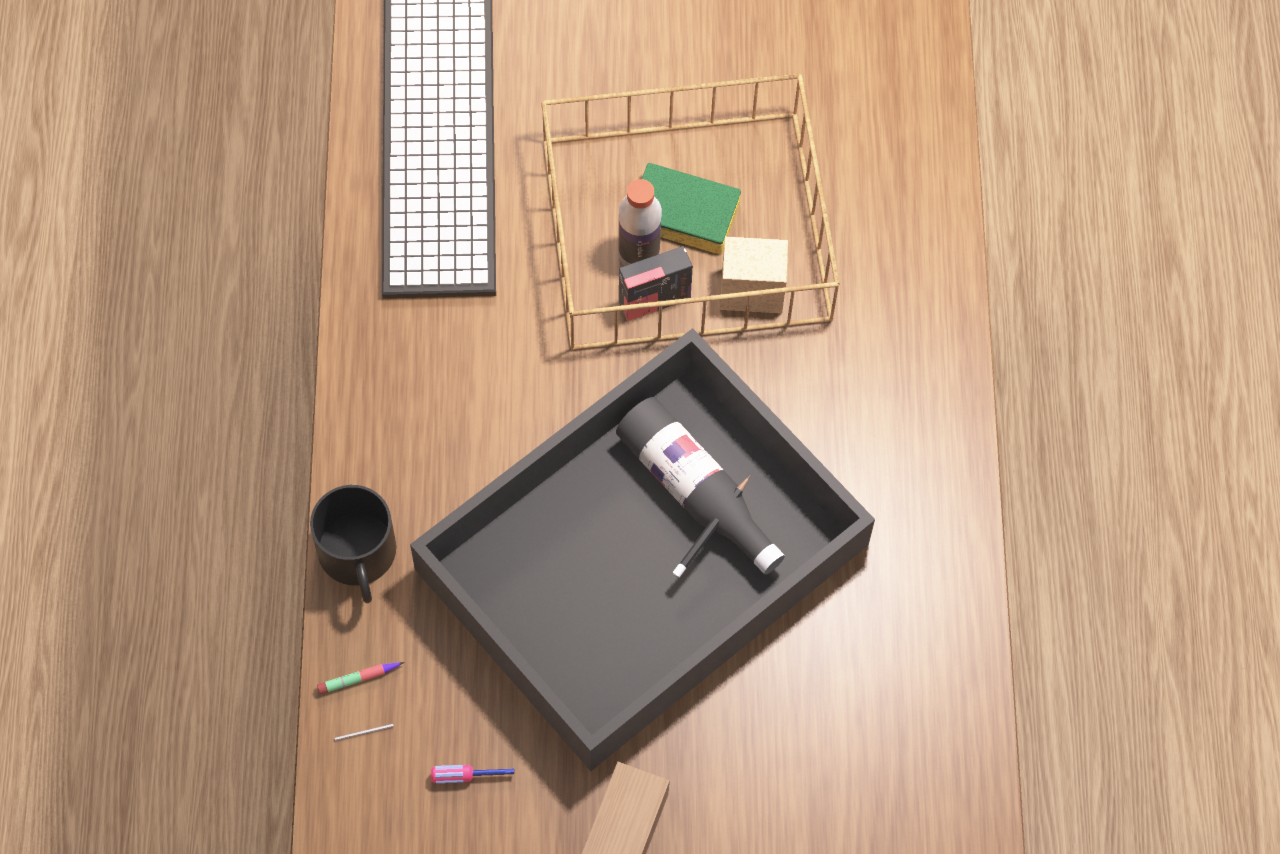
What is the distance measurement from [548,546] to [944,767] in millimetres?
492

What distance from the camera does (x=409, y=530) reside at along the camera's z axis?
9.505 feet

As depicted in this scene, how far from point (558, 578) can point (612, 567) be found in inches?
2.38

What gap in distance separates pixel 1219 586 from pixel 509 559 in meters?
1.289

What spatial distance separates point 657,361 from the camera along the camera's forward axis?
9.521ft

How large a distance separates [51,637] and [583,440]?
1.117 metres

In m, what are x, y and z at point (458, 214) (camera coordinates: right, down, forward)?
(-0.210, -0.246, 3.040)

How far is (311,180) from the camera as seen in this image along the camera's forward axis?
398.2cm

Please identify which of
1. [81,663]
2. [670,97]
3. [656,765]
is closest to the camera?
[656,765]

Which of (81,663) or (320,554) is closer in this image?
(320,554)

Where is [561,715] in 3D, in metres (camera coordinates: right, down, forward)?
(-0.082, 0.300, 2.734)

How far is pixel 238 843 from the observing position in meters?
3.562

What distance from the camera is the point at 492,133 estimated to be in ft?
10.133

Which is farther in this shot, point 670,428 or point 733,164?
point 733,164

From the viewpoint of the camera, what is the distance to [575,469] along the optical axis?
9.600ft

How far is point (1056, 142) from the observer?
13.208 ft

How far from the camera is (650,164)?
3054 mm
